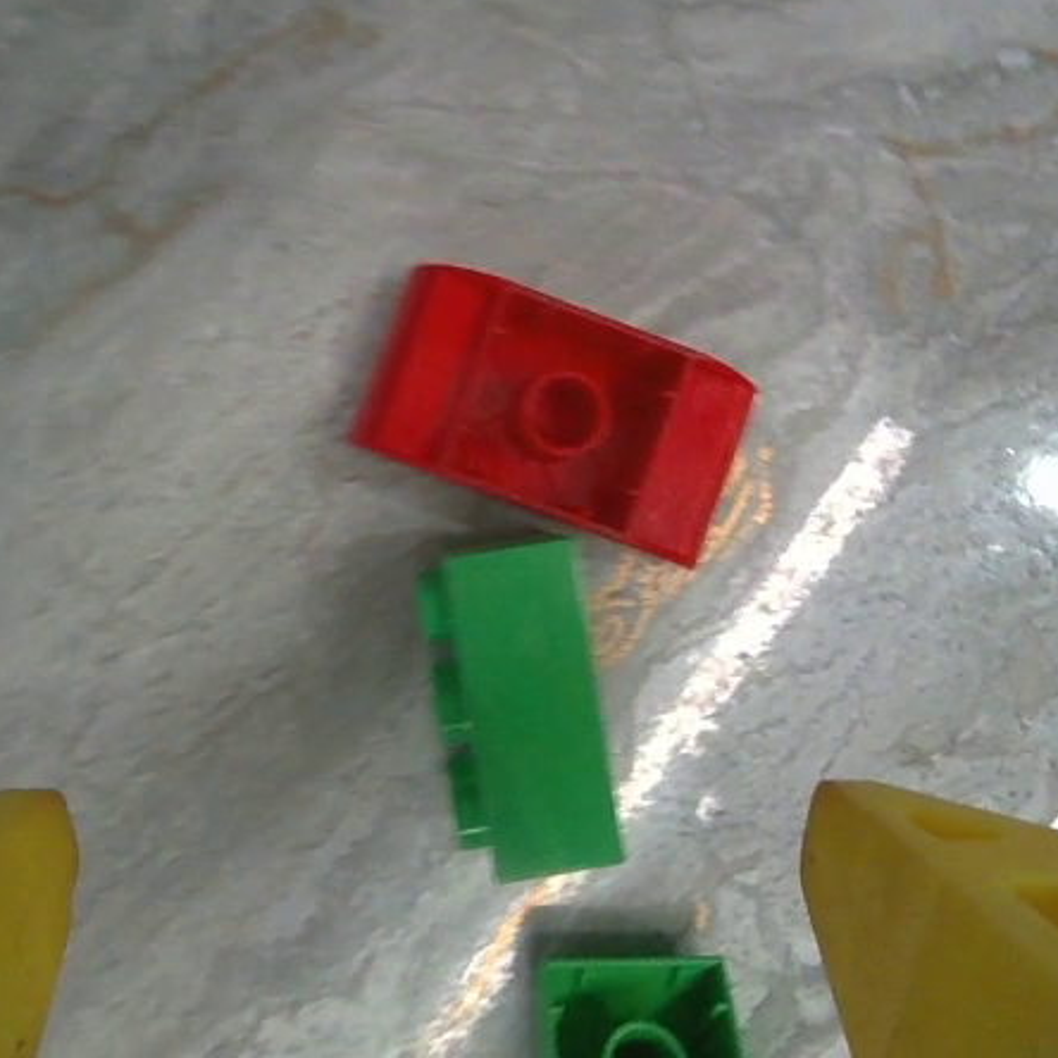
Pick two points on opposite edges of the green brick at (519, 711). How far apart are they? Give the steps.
Actual size ≈ 4.8 cm
Endpoints: (493, 549), (547, 876)
Apparent size = √((547 - 493)² + (876 - 549)²) = 331 px
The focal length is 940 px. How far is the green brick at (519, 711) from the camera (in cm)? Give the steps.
Distance = focal length · actual size / apparent size = 940 · 4.8 / 331 = 13.6 cm
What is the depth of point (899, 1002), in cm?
7.5
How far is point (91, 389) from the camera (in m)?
0.165
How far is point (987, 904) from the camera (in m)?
0.065
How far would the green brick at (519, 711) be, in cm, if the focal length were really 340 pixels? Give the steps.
Distance = focal length · actual size / apparent size = 340 · 4.8 / 331 = 4.9 cm
